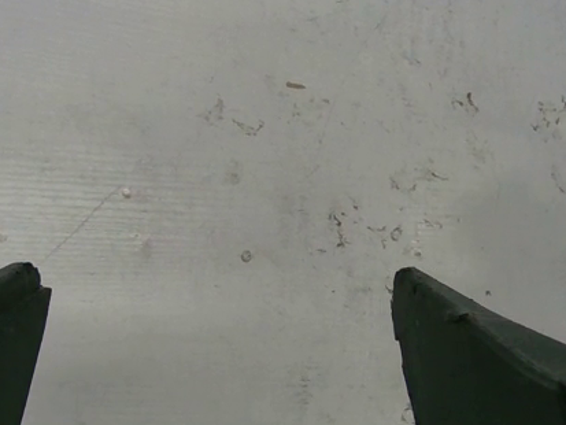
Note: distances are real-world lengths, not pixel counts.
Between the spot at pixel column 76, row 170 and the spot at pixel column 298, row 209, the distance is 13.1 cm.
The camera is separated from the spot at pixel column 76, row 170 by 31.9 cm.
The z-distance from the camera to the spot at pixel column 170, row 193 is 33.6 cm.
